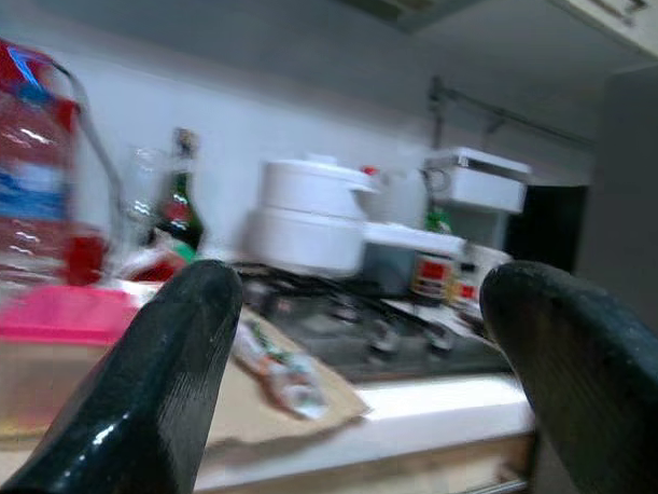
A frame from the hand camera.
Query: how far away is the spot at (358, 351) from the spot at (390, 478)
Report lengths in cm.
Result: 13.1 centimeters.
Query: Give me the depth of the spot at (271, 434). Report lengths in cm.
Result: 28.3 centimeters.
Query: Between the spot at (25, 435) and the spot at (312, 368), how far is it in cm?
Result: 19.9 centimeters.
